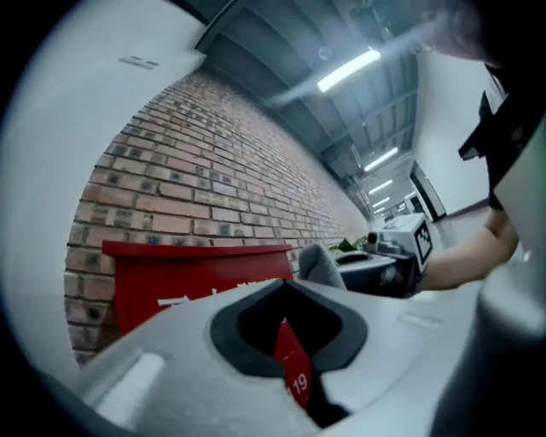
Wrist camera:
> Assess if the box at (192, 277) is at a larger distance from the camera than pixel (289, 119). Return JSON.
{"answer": false}
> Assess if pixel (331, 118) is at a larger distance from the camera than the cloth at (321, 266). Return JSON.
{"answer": true}
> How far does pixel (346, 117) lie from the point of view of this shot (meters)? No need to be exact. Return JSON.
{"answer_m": 2.04}
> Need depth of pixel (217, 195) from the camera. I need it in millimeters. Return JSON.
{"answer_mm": 480}
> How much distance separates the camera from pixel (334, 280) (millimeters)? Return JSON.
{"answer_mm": 104}
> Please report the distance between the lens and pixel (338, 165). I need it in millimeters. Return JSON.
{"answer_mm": 2968}
